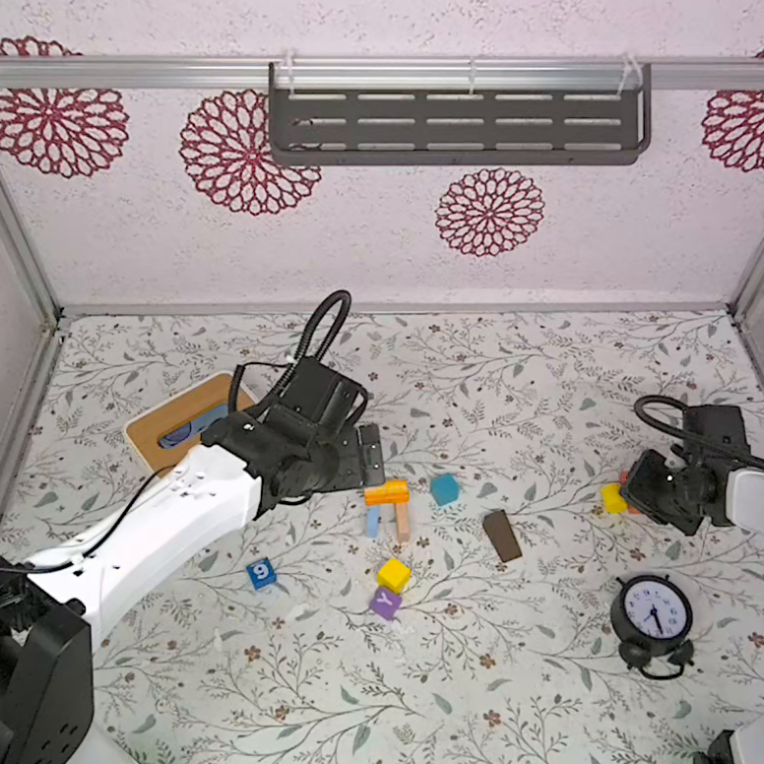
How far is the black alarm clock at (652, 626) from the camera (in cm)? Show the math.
Physical size: about 12.0 cm
Edge pixels: (648, 573), (655, 679)
Size in pixels = sqrt((655 - 648)^2 + (679 - 573)^2) = 106 px
Focal length: about 730 px
Depth = focal length * physical size / size in pixels = 730 * 12.0 / 106 = 82.6 cm
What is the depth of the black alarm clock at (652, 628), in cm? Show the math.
Physical size: about 9.0 cm
Edge pixels: (613, 630), (690, 625)
Size in pixels = sqrt((690 - 613)^2 + (630 - 625)^2) = 77 px
Depth = focal length * physical size / size in pixels = 730 * 9.0 / 77 = 85.3 cm
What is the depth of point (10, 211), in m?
1.10
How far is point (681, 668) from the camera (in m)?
0.86
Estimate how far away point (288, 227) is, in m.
1.16
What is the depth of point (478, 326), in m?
1.23
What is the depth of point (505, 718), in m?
0.83
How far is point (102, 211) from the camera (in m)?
1.13
